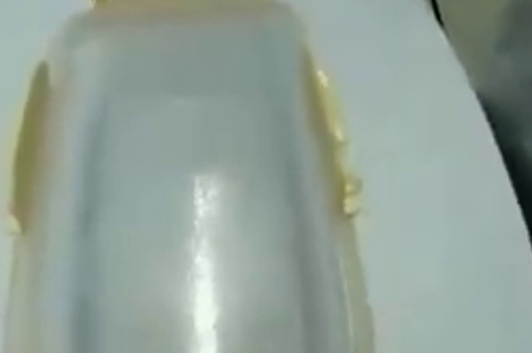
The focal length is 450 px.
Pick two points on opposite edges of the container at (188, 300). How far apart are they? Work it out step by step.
Real size ≈ 17.6 cm
Opposite edges: (12, 217), (353, 205)
Size in the image = √((353 - 12)² + (217 - 205)²) = 341 px
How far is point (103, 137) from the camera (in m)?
0.239
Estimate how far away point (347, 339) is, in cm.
19.3
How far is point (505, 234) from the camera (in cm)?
21.2
